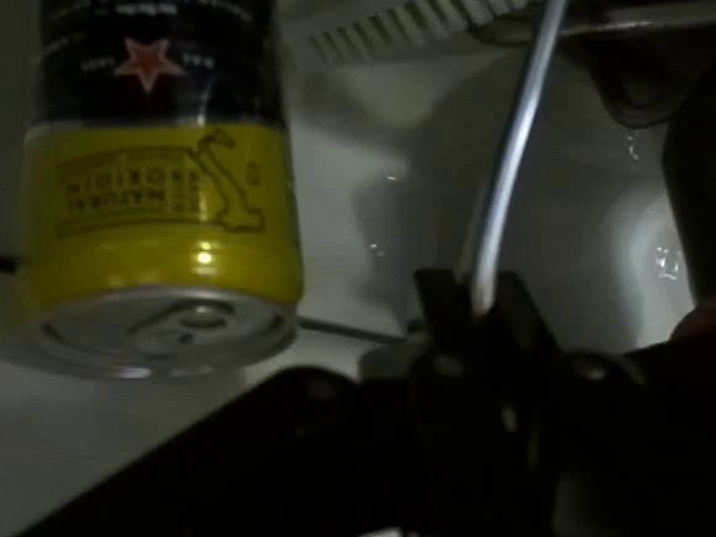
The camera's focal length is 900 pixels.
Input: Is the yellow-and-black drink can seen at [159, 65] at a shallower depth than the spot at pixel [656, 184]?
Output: yep
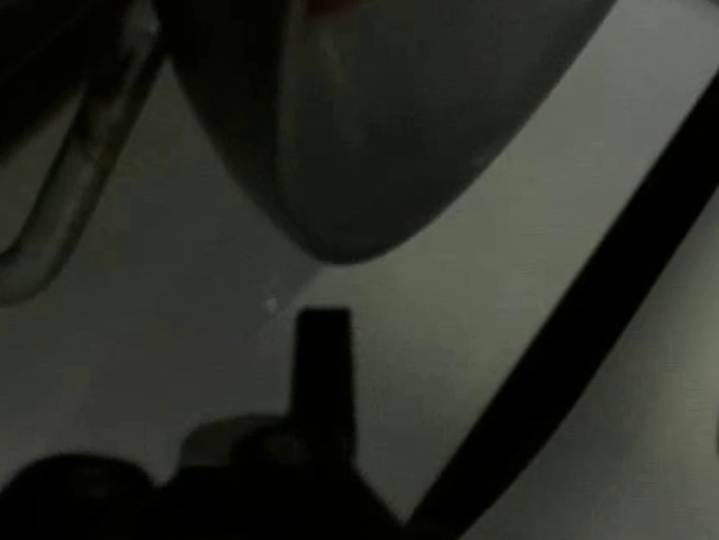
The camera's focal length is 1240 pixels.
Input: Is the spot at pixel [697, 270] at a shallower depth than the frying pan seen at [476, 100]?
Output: nope
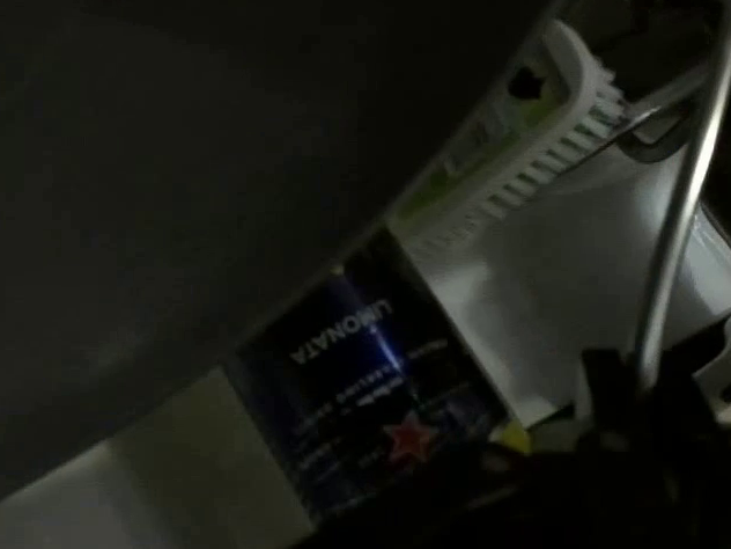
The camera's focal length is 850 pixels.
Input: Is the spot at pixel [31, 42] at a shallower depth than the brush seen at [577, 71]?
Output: yep
